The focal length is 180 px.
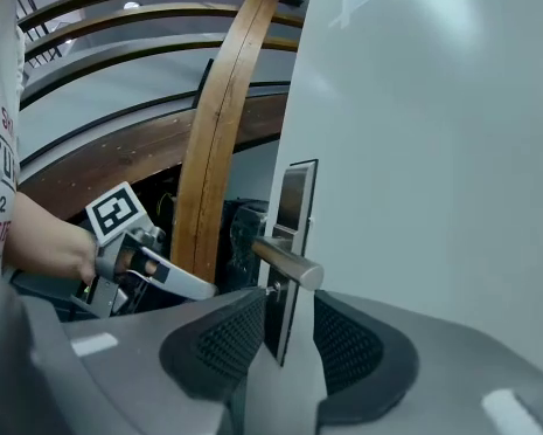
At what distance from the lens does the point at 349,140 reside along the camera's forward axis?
183 millimetres

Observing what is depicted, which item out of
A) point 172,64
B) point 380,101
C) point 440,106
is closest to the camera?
point 440,106

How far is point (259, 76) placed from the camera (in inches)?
78.79

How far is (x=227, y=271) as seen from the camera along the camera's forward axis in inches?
48.54

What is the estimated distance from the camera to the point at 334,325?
0.085 metres

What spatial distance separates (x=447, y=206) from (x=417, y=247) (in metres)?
0.040

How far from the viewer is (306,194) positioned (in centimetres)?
23.7

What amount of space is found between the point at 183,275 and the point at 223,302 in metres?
0.150

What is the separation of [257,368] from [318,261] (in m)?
0.327

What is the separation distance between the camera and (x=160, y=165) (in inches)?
24.55

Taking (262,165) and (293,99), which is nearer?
(293,99)

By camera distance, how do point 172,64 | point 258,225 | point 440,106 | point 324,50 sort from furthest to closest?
point 172,64, point 258,225, point 324,50, point 440,106

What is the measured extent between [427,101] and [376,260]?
15.3cm

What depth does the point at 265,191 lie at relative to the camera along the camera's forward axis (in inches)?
83.93

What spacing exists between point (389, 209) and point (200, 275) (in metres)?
0.640

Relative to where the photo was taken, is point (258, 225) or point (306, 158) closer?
point (306, 158)

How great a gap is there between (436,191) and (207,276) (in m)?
0.687

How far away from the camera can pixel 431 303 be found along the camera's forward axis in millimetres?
95

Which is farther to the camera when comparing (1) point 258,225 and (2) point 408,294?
(1) point 258,225

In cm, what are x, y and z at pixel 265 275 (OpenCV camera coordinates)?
(-1.2, 11.1, 33.3)

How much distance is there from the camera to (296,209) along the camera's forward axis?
9.89 inches

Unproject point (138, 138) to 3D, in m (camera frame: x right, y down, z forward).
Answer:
(-0.510, -0.284, 0.559)

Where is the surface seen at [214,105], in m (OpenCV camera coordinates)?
(-0.208, -0.382, 0.543)
